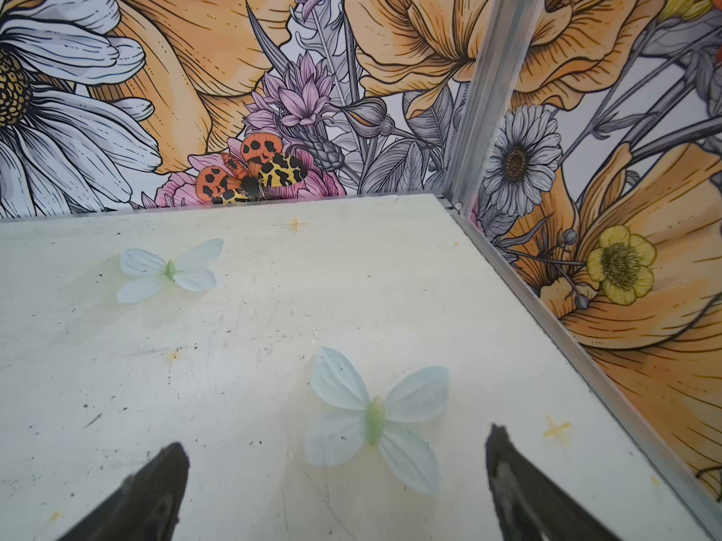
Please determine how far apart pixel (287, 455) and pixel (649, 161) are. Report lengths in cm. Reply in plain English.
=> In the real scene, pixel (287, 455) and pixel (649, 161) are separated by 33.8 cm, point to point.
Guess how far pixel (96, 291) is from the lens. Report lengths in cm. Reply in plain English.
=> Pixel (96, 291) is at a depth of 26.7 cm.
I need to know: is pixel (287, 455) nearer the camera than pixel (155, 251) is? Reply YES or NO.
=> YES.
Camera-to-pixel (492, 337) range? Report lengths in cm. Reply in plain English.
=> Measured from the camera, pixel (492, 337) is 26.6 cm away.
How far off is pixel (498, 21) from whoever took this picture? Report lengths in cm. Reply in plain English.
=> The camera depth at pixel (498, 21) is 36.5 cm.
